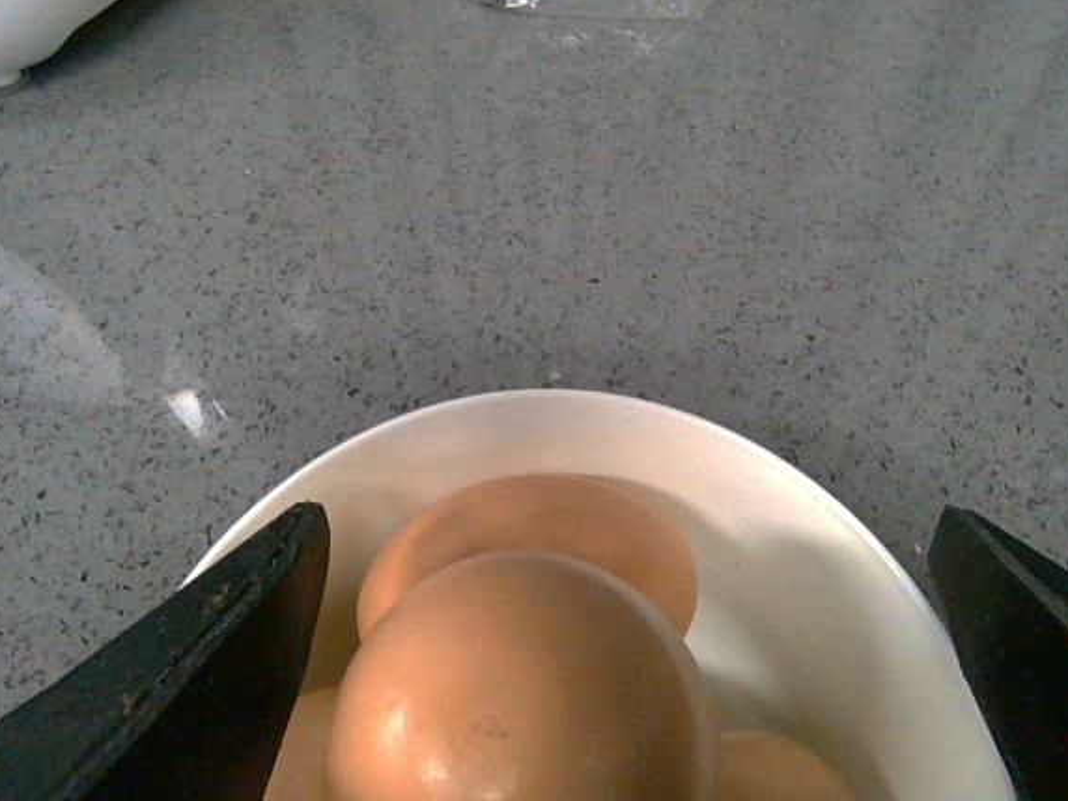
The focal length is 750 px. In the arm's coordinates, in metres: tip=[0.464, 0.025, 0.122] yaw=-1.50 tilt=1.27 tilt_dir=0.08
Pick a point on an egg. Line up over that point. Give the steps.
Egg: pixel (521, 678)
Going straight down, the gripper lands at: (614, 579)
Gap right in the picture ≈ -0.012 m
Gap up in the picture ≈ -0.022 m
Picture right, in the arm's axes = (cos(yaw), sin(yaw)) = (cos(-1.50), sin(-1.50)) = (0.071, -0.997)
Picture up, in the arm's axes = (-sin(yaw), cos(yaw)) = (0.997, 0.071)
Move = gap right × picture right + gap up × picture up = -0.012 × (0.071, -0.997) + (-0.022) × (0.997, 0.071) = (-0.023, 0.010) m
Goal = tip + move = (0.464, 0.025) + (-0.023, 0.010) = (0.441, 0.035) m
Distance to move = √((-0.023)² + 0.010²) = 0.025 m
Lined up already (within 0.02 m)? 0.025 ≥ 0.02, so no
